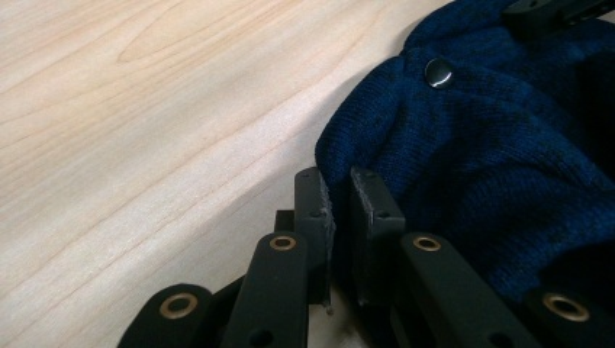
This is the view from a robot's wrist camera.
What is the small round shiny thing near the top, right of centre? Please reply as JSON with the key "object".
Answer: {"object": "snap button"}
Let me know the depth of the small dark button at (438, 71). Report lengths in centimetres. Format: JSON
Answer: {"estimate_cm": 11.4}
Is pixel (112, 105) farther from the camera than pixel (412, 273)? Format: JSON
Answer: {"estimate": true}
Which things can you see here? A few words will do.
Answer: Dark blue fabric with a snap, black gripper, pale wooden surface
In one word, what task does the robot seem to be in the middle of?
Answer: Folding
